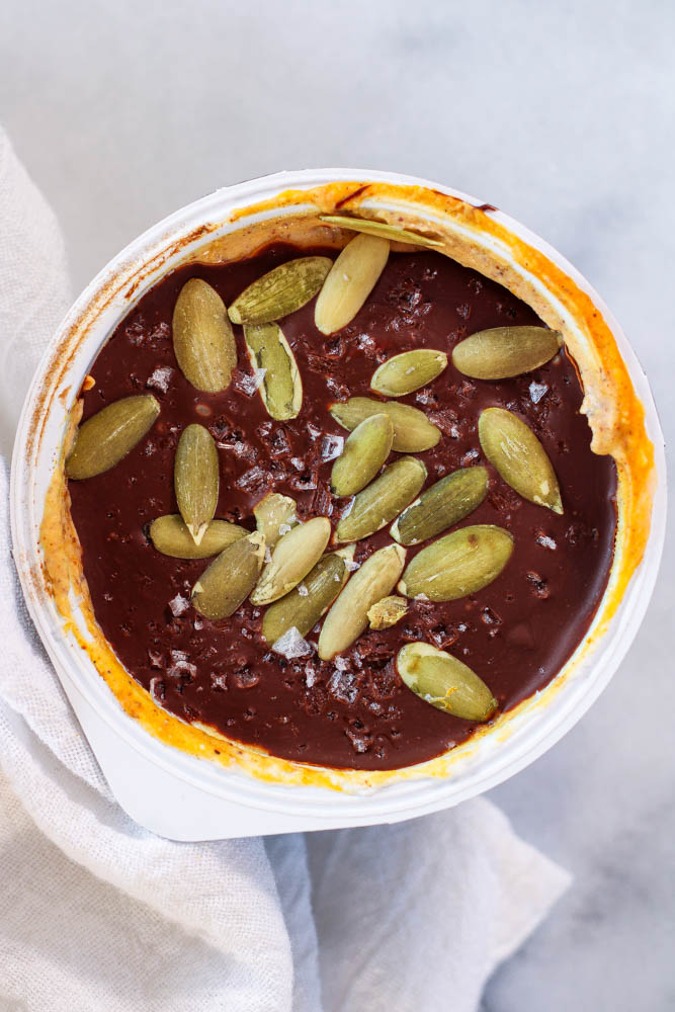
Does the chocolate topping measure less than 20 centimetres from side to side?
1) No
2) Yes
2
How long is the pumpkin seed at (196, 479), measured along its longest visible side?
1.6 centimetres
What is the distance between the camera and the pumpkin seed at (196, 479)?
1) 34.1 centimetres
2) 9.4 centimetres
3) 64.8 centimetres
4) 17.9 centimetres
4
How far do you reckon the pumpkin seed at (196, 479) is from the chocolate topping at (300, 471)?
1.4 centimetres
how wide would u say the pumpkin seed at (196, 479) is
0.6 centimetres
